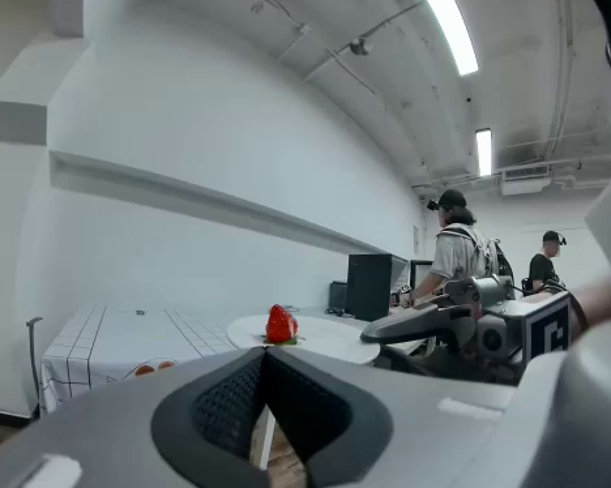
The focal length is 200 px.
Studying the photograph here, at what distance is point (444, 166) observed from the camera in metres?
2.653

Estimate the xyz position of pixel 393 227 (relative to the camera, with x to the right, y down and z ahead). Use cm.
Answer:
(110.8, -20.9, 243.9)

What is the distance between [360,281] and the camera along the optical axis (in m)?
1.343

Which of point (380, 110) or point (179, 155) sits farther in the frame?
point (380, 110)

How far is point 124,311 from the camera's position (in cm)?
66.2

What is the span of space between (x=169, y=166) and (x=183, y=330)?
74.0 cm

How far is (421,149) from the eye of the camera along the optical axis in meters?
2.418

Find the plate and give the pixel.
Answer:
(329, 338)

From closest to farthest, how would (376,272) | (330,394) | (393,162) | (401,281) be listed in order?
(330,394)
(376,272)
(401,281)
(393,162)

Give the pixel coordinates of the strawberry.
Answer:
(280, 325)

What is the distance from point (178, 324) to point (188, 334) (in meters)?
0.132

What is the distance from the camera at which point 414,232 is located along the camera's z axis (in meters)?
3.015

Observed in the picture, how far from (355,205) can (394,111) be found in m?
1.217

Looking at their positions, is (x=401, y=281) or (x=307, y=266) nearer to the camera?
(x=307, y=266)

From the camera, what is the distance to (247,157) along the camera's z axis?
1052 mm

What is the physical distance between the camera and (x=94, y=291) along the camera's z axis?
57.8 centimetres

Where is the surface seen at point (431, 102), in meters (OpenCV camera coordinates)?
(1.353, -1.464, 1.696)

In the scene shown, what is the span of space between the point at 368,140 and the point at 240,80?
5.326ft

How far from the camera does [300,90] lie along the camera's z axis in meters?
1.440
